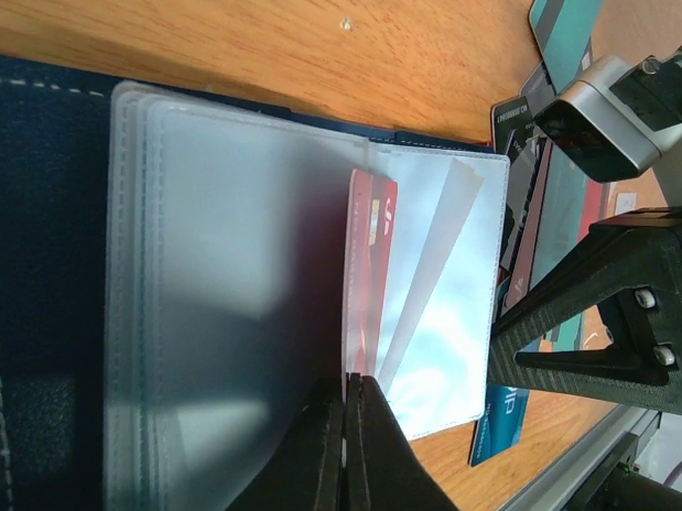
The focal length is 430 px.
**Question:** For my depth test, please say which of the spot at pixel column 596, row 465 and the spot at pixel column 322, row 148 is the farther object.
**Answer:** the spot at pixel column 596, row 465

**Question:** Work out how far the spot at pixel column 88, row 271 is from the camera's viewpoint.
**Answer:** ~7.7 cm

**Question:** I'd like the distance from the camera to the spot at pixel column 342, row 53.
**Answer:** ~11.1 cm

**Question:** the depth at the spot at pixel column 50, row 499?
**Answer:** ~8.1 cm

